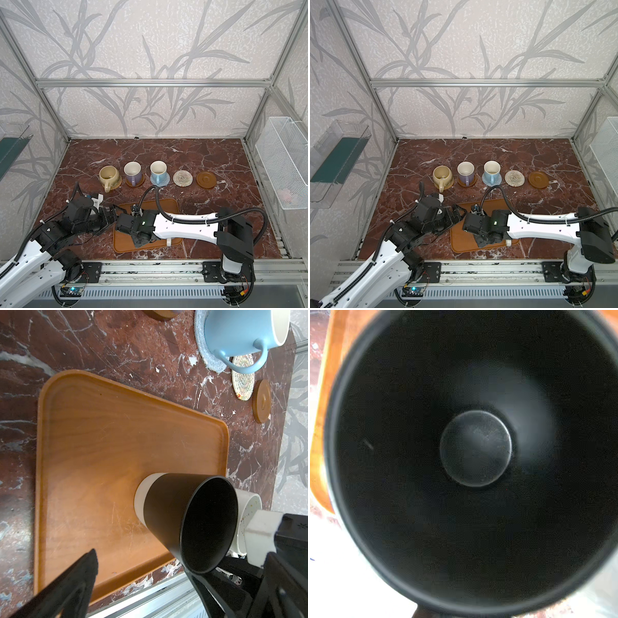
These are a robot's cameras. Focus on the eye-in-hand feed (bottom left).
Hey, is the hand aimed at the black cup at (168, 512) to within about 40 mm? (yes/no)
Yes.

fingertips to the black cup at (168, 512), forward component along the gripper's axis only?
2.6 in.

